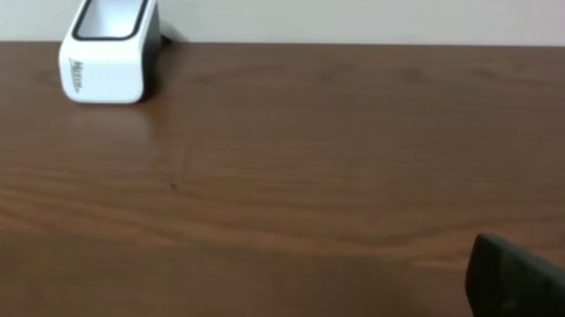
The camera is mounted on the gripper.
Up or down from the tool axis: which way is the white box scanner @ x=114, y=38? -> down
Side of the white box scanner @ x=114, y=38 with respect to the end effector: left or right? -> left
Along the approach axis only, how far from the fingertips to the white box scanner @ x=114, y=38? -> 39.4 centimetres
